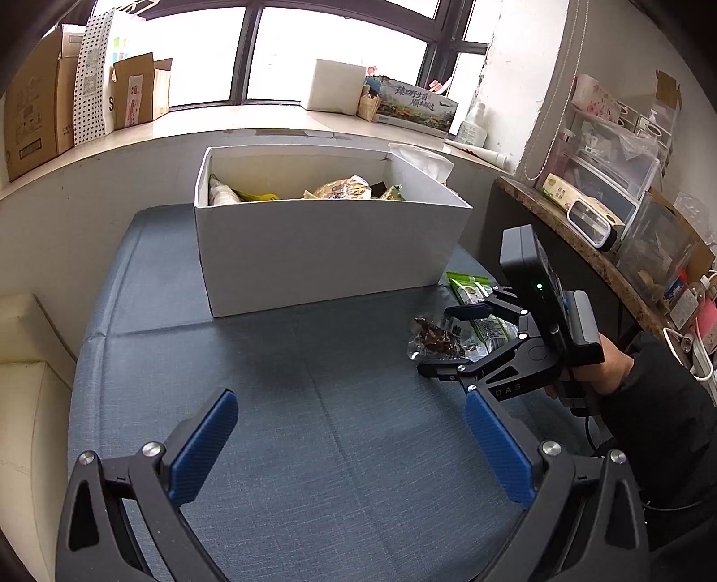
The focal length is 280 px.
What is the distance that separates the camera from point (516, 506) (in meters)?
0.170

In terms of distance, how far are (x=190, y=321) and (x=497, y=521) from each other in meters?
0.344

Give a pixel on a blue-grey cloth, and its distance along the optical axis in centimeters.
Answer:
(314, 425), 20.3 centimeters

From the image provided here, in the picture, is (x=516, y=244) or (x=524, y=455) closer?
(x=524, y=455)

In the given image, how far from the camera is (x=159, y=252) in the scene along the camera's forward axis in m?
0.300

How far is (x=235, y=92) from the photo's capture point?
64.8 centimetres

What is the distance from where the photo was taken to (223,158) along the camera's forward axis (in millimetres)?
307

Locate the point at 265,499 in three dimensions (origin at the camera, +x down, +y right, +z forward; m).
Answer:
(0.133, -0.062, 0.153)

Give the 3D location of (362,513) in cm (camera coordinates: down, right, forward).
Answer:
(14.7, 0.6, 16.0)

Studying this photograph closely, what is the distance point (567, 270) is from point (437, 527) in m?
1.270

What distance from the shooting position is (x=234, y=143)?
37.0 centimetres

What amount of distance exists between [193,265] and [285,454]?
0.247 meters

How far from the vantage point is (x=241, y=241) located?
0.672ft

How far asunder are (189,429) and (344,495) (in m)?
0.141

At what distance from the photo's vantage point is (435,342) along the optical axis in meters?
0.271

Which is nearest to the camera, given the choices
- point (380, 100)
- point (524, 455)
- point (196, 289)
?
point (524, 455)

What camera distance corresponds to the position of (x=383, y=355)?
26.6 cm

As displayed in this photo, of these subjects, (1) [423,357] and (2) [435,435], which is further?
(1) [423,357]
